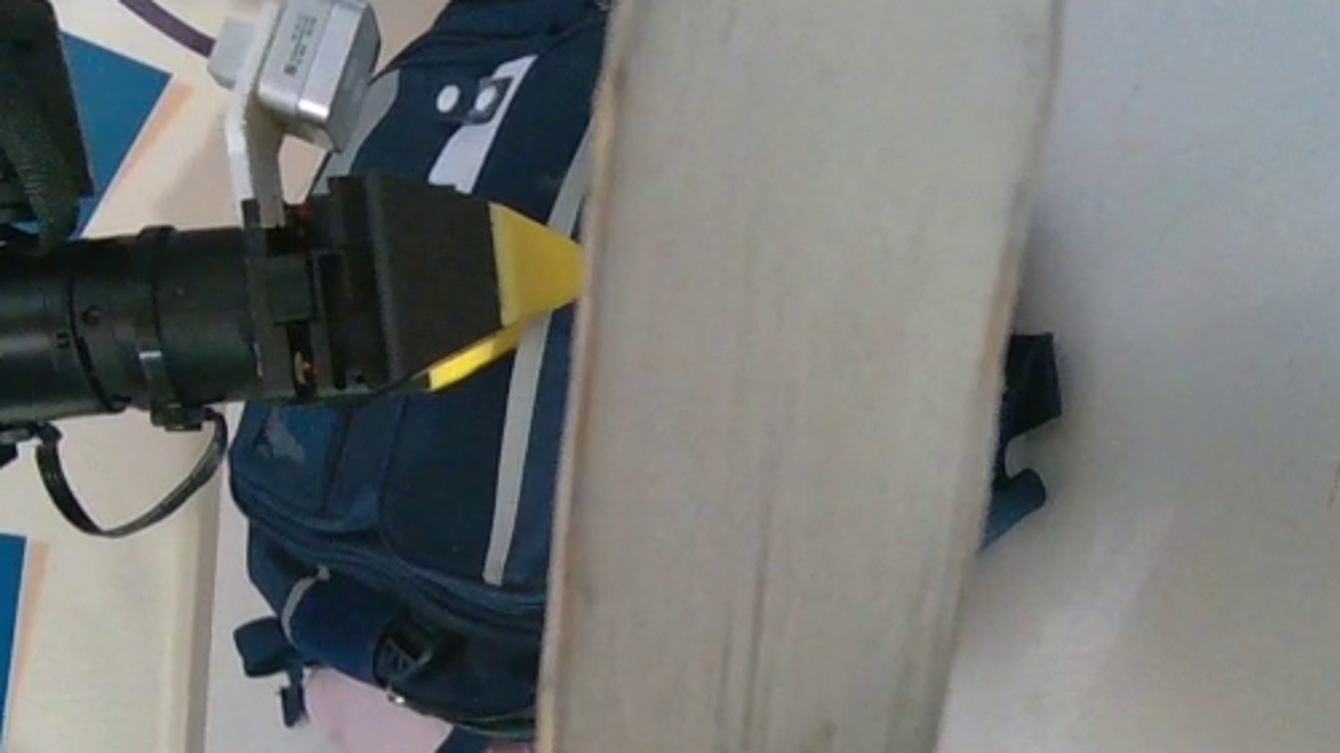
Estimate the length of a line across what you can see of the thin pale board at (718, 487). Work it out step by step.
Real span: about 1.8 cm
Endpoints: (568, 463), (976, 529)
Apparent span = sqrt((976 - 568)^2 + (529 - 463)^2) = 413 px
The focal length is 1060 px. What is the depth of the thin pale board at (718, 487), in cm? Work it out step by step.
Distance from the camera = focal length * real span / apparent span = 1060 * 1.8 / 413 = 4.6 cm
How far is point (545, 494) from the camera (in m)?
0.377
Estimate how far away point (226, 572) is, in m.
0.843
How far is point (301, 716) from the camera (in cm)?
68.4
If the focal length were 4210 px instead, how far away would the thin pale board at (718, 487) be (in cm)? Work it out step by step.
Distance from the camera = focal length * real span / apparent span = 4210 * 1.8 / 413 = 18.3 cm
